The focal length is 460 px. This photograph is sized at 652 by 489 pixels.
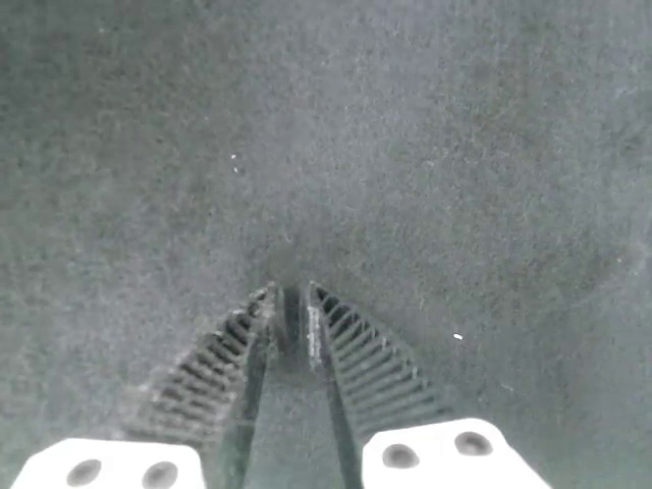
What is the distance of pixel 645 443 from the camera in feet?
0.478

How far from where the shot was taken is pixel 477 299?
0.432 feet

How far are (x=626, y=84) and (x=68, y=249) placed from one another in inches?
6.14

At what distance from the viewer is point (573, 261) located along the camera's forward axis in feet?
0.441

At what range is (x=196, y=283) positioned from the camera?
0.121 m

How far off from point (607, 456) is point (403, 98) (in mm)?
127

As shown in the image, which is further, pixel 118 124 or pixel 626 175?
pixel 626 175

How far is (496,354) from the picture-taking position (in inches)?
5.30

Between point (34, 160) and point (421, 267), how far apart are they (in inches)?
4.00

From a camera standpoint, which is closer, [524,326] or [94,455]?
[94,455]

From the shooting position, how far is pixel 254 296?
117mm

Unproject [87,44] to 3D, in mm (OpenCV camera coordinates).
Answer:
(-55, -46, 110)

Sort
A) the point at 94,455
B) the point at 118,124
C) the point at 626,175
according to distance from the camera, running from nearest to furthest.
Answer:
the point at 94,455
the point at 118,124
the point at 626,175

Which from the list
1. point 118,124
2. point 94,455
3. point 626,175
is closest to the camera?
point 94,455

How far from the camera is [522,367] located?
13.6 centimetres

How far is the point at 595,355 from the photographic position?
0.139 m

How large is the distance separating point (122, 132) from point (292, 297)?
0.059m

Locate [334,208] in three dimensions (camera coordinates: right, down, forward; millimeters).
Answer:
(4, -8, 123)

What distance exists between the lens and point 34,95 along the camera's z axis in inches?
4.33

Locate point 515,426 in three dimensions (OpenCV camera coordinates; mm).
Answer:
(58, 56, 139)

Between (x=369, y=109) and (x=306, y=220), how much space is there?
3.3 cm

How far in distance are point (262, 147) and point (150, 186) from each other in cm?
3.0
